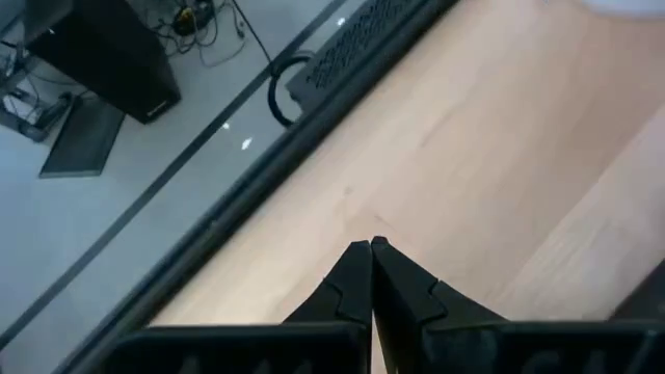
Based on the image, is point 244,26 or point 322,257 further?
point 244,26

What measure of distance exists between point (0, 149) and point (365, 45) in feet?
10.156

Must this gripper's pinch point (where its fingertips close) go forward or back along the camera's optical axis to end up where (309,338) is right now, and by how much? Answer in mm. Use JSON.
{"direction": "back", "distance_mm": 75}

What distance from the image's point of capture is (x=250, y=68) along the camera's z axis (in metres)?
1.726

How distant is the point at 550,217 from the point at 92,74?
1.932m

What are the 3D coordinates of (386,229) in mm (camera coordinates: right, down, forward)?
(34, 26, 225)

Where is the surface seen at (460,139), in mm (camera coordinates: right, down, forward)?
(86, -35, 230)

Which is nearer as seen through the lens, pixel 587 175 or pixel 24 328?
pixel 587 175

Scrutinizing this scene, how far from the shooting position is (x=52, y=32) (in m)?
1.362

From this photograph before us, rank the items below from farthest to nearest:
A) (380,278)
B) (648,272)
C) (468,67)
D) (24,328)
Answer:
1. (24,328)
2. (468,67)
3. (648,272)
4. (380,278)

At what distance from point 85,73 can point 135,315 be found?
1.740 metres

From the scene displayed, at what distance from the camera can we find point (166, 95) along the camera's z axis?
1.799 m

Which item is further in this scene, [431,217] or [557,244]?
[431,217]

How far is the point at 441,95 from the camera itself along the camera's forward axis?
248 mm

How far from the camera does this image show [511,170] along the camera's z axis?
210 millimetres

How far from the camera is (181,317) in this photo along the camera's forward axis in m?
0.255

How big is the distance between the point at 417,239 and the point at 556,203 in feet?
0.272

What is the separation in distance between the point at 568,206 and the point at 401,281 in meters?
0.167

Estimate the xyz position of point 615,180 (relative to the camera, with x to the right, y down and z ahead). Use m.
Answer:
(0.159, -0.006, 0.188)

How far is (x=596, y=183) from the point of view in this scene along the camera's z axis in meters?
0.191

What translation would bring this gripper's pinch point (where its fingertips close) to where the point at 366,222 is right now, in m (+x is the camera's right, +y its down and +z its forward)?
(0.011, 0.003, 0.122)

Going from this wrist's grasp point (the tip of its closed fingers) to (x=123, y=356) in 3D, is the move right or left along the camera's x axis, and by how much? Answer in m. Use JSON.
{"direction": "left", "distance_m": 0.033}

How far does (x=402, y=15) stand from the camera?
0.268 meters

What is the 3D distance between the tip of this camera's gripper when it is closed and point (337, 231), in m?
0.127

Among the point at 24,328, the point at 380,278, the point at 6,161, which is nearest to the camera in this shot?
the point at 380,278

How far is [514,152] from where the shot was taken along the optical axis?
0.702 ft

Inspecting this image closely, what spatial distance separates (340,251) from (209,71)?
1886mm
